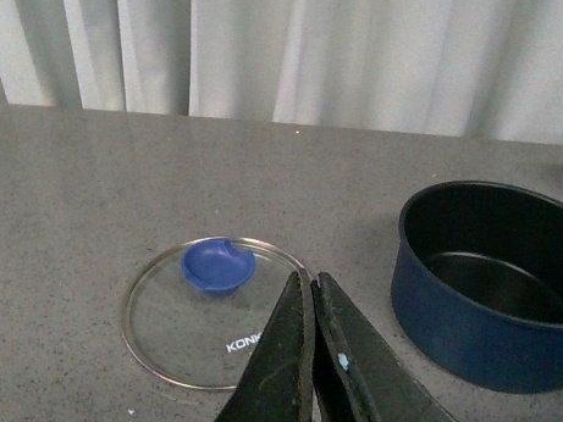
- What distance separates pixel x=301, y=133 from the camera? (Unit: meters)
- 0.708 meters
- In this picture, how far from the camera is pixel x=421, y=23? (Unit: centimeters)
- 61.7 centimeters
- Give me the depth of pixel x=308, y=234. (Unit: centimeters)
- 51.3 centimeters
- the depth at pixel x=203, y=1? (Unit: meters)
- 0.627 meters
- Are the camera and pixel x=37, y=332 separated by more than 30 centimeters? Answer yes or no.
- yes
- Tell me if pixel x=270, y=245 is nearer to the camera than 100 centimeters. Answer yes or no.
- yes
